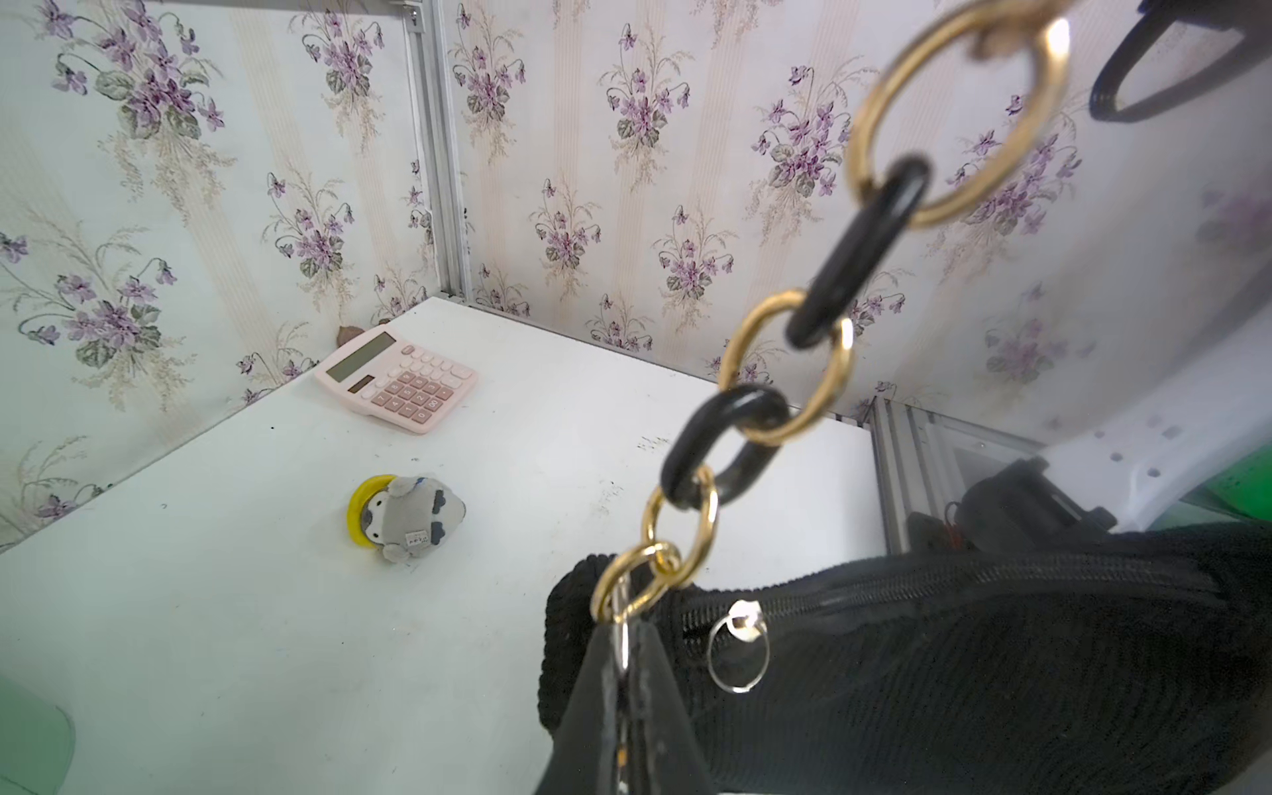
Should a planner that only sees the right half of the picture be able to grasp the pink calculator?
no

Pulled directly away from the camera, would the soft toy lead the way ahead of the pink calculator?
no

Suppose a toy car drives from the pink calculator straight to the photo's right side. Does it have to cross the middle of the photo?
yes

